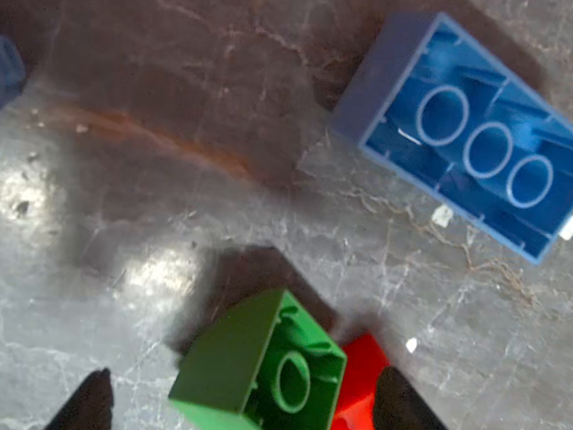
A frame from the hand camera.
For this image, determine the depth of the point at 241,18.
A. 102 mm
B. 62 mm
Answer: A.
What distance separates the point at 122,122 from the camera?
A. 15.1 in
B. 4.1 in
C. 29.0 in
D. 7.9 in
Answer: B.
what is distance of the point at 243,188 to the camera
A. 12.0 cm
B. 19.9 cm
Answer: A.
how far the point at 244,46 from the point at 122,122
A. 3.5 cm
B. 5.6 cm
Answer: A.
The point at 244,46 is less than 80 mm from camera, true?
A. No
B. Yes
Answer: A.
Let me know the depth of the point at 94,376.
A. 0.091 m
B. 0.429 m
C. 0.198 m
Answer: A.
